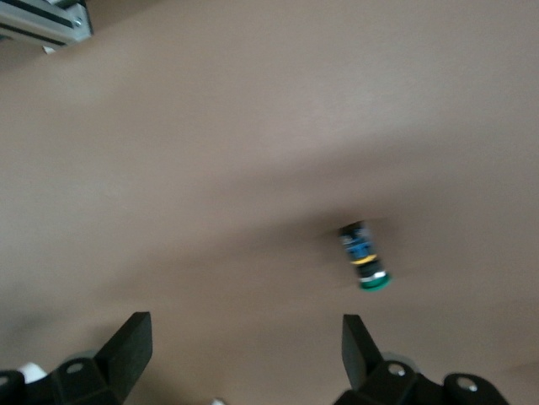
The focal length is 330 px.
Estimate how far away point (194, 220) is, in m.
0.46
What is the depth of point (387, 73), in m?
0.36
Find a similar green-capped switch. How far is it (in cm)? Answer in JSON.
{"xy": [364, 256], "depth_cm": 37.5}
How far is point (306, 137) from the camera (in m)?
0.40
